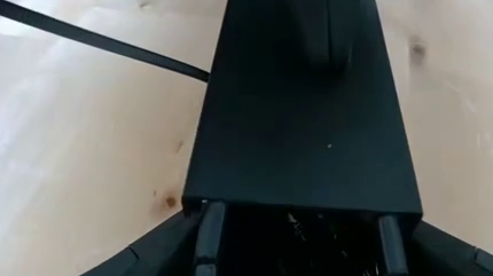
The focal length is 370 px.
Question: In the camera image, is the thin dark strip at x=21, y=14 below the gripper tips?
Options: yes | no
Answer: no

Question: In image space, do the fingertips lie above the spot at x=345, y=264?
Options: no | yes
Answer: yes

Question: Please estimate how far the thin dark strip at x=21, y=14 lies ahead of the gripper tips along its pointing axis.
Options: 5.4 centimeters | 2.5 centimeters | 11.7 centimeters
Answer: 11.7 centimeters

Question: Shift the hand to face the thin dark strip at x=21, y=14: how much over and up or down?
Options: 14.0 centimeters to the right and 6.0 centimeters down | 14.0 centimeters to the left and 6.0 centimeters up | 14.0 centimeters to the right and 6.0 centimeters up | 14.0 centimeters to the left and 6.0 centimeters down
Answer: 14.0 centimeters to the left and 6.0 centimeters up

